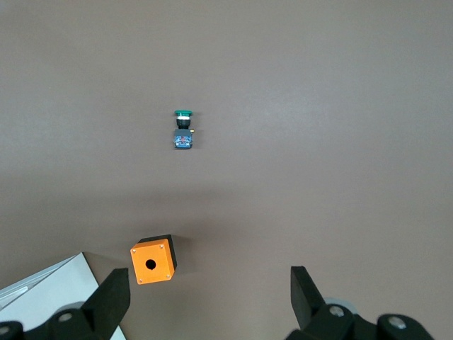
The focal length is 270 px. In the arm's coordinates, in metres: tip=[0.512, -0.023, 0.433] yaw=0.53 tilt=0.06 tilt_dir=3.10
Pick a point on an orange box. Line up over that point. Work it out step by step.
Orange box: at (153, 254)
Going straight down, the gripper lands at: (232, 181)
Gap right in the picture ≈ -0.164 m
Gap up in the picture ≈ -0.143 m
Picture right, in the arm's axes = (cos(yaw), sin(yaw)) = (cos(0.53), sin(0.53)) = (0.863, 0.506)
Picture up, in the arm's axes = (-sin(yaw), cos(yaw)) = (-0.506, 0.863)
Move = gap right * picture right + gap up * picture up = -0.164 * (0.863, 0.506) + (-0.143) * (-0.506, 0.863) = (-0.069, -0.206) m
Target = tip + move = (0.512, -0.023) + (-0.069, -0.206) = (0.443, -0.229) m
Length of the move = sqrt((-0.069)^2 + (-0.206)^2) = 0.217 m
Lined up to begin with (within 0.02 m)? 0.217 >= 0.02, so no
